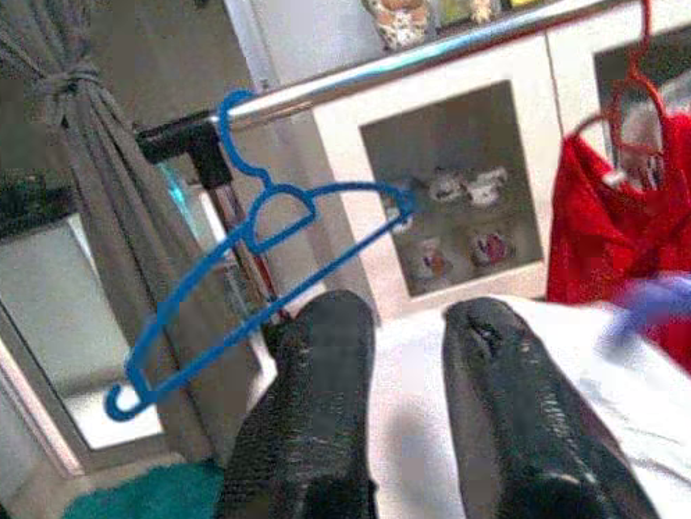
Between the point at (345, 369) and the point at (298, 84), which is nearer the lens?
the point at (345, 369)
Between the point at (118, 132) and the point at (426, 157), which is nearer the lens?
the point at (426, 157)
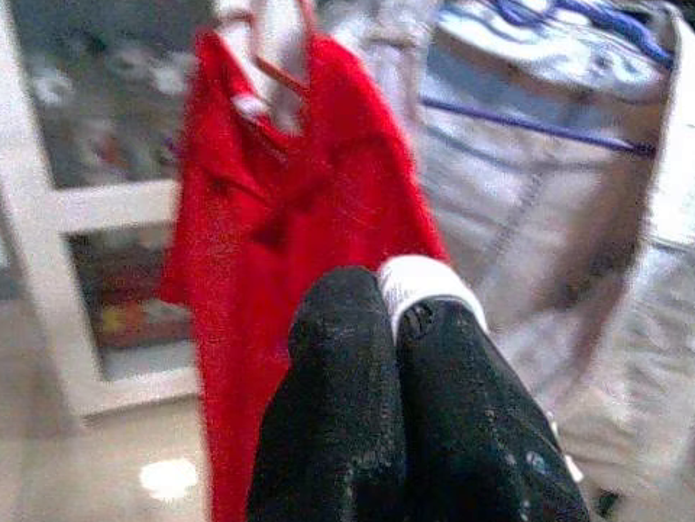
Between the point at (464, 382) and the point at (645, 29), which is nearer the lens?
the point at (464, 382)
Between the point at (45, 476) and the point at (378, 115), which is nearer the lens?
the point at (378, 115)
